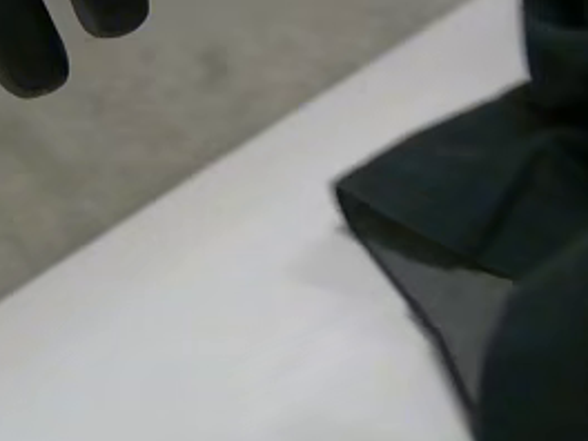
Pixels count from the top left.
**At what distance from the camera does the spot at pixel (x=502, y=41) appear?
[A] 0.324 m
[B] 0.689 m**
B

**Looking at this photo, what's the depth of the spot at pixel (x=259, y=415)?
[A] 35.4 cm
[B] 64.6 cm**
A

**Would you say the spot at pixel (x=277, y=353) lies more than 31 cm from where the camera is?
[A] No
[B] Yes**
B

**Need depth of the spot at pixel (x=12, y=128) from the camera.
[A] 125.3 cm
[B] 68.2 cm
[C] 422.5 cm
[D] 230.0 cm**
B

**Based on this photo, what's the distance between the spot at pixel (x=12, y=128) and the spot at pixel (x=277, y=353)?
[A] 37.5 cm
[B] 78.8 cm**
A

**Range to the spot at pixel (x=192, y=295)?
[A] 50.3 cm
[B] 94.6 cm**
A

